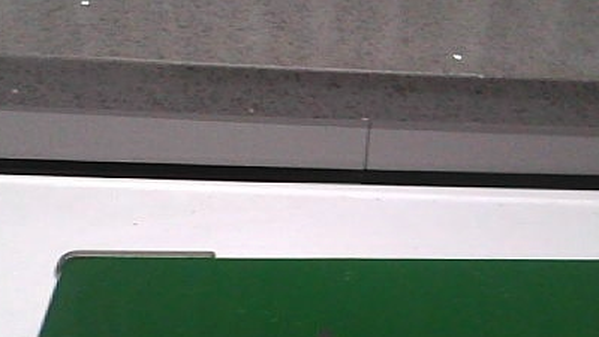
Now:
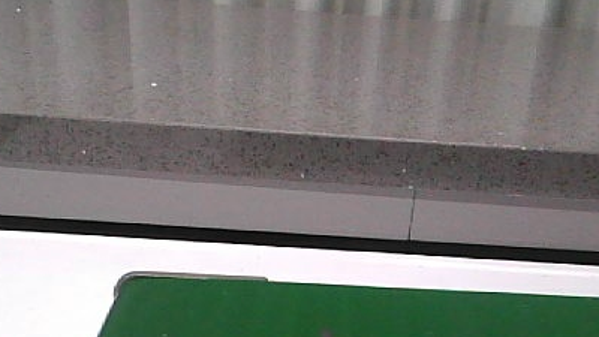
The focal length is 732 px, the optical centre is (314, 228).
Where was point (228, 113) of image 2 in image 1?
[168, 40]
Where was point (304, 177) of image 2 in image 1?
[253, 111]
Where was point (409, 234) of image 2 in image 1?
[365, 163]
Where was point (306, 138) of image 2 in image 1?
[253, 71]
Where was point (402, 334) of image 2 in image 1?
[352, 312]
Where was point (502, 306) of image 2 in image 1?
[454, 271]
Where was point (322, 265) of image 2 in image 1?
[276, 202]
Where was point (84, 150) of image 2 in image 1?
[14, 89]
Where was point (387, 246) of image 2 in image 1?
[342, 175]
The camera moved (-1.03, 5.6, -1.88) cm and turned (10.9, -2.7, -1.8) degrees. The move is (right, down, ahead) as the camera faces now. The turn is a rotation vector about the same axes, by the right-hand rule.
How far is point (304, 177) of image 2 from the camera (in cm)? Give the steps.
In image 1: (253, 111)
Lens distortion: small
With the camera's turn undone = (253, 111) rotated by (-10.9, 2.7, 1.8) degrees = (290, 250)
Shift in y = 250 - 177 = 73 px
Pixels from centre = 250 - 228 = 22 px
Depth = (focal length × move down - pixels from centre × move ahead) / shift = (732 × 5.6 - 22 × (-1.88)) / 73 = (4099.2 - (-41.36)) / 73 = 4140.56 / 73 = 56.7 cm
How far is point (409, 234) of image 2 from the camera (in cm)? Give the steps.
In image 1: (365, 163)
Lens distortion: small
With the camera's turn undone = (365, 163) rotated by (-10.9, 2.7, 1.8) degrees = (400, 305)
Shift in y = 305 - 234 = 71 px
Pixels from centre = 305 - 228 = 77 px
Depth = (focal length × move down - pixels from centre × move ahead) / shift = (732 × 5.6 - 77 × (-1.88)) / 71 = (4099.2 - (-144.76)) / 71 = 4243.96 / 71 = 59.8 cm
